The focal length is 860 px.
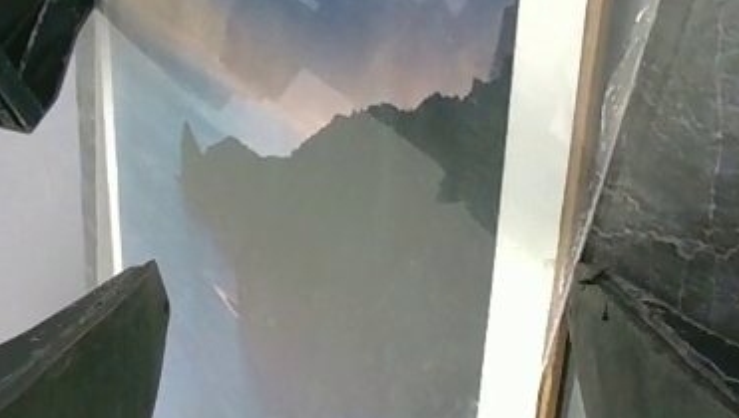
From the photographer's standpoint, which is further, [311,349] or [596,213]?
[311,349]

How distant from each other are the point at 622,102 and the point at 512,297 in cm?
4.7

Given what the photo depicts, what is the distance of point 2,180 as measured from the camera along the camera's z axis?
0.555 m

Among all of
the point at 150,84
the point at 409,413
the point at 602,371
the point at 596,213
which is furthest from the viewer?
the point at 150,84

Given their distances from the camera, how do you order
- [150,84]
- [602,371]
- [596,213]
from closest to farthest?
1. [602,371]
2. [596,213]
3. [150,84]

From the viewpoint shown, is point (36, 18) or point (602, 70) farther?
point (36, 18)

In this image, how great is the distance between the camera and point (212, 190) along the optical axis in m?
0.298

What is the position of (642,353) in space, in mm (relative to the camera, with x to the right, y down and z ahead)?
(34, 18, 109)

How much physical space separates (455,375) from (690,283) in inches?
2.67

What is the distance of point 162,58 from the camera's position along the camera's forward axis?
323 millimetres

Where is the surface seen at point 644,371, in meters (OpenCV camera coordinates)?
(0.035, 0.020, 0.109)

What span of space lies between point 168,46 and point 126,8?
5.2cm

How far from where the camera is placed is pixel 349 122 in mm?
209

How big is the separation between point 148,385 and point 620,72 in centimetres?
9.0

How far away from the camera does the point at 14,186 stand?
56.1cm

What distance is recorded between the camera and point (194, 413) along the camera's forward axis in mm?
357

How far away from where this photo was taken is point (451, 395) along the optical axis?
0.192m

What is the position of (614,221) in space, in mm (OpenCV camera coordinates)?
(41, 2, 145)

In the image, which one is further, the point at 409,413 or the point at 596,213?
the point at 409,413

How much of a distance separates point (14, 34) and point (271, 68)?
0.508 ft

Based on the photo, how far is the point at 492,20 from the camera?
0.158 metres

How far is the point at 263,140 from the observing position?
0.832 feet
